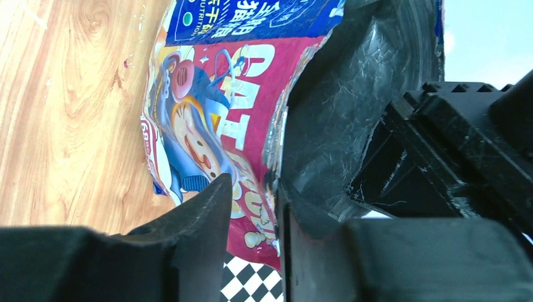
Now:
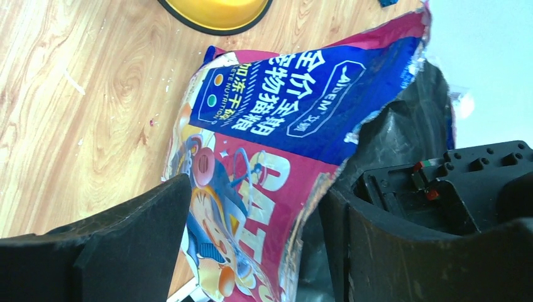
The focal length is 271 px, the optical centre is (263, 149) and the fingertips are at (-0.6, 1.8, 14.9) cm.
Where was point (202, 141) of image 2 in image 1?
[180, 56]
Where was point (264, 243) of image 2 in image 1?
[247, 127]
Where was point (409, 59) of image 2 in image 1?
out of view
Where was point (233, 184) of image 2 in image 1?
[214, 83]
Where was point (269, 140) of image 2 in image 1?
[252, 35]
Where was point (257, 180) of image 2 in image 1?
[240, 72]
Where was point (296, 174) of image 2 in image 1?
[281, 55]
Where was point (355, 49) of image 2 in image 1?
out of view
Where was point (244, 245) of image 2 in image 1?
[226, 138]
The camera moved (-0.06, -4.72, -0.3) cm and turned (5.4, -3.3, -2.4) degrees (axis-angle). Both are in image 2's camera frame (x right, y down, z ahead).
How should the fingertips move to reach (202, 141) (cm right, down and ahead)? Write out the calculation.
In image 1: (180, 56)
Lens distortion: small
With the camera's turn undone = (180, 56) rotated by (-5.4, 3.3, 2.4) degrees = (202, 82)
Disparity in y = 82 - 141 = -59 px
Pixels from centre = 82 - 149 = -67 px
Depth = (focal length * move down - pixels from centre * move ahead) / disparity = (271 * (-4.72) - (-67) * (-0.3)) / (-59) = (-1279.12 - 20.1) / (-59) = -1299.22 / (-59) = 22.0 cm
Right of the camera = (x - centre x) * depth / focal length = (202 - 263) * 22.0 / 271 = -5.0 cm
Down from the camera = (y - centre y) * depth / focal length = (141 - 149) * 22.0 / 271 = -0.6 cm
From the fingertips = (right, down, depth) - fingertips = (-5.0, -0.6, 22.0) - (-0.6, 1.8, 14.9) = (-4.4, -2.4, 7.1) cm
Between the fingers? no
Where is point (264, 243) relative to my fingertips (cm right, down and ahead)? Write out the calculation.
In image 1: (247, 127)
Lens distortion: small
With the camera's turn undone = (247, 127) rotated by (-5.4, 3.3, 2.4) degrees = (263, 152)
Disparity in y = 152 - 243 = -91 px
Pixels from centre = 152 - 149 = 3 px
Depth = (focal length * move down - pixels from centre * move ahead) / disparity = (271 * (-4.72) - 3 * (-0.3)) / (-91) = (-1279.12 - (-0.9)) / (-91) = -1278.22 / (-91) = 14.0 cm
Right of the camera = (x - centre x) * depth / focal length = (264 - 263) * 14.0 / 271 = 0.1 cm
Down from the camera = (y - centre y) * depth / focal length = (243 - 149) * 14.0 / 271 = 4.9 cm
From the fingertips = (right, down, depth) - fingertips = (0.1, 4.9, 14.0) - (-0.6, 1.8, 14.9) = (0.7, 3.1, -0.9) cm
Between the fingers? maybe
